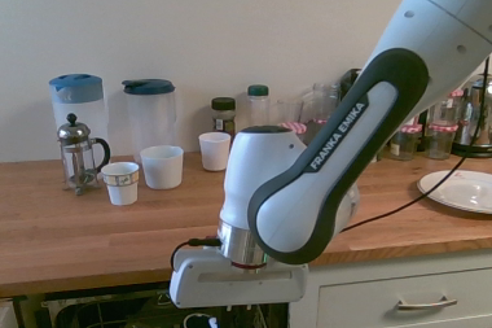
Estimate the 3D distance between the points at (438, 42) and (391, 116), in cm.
8.7
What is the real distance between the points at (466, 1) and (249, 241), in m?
0.37
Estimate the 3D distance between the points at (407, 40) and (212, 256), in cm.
36.1
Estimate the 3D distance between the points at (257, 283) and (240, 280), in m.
0.03
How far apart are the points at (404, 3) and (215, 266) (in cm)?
39.4
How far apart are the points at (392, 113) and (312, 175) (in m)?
0.10
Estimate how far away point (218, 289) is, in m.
0.72
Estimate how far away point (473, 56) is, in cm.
52.7
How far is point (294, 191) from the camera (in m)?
0.55
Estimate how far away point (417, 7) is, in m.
0.53
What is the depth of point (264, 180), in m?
0.66
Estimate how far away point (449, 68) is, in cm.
52.2
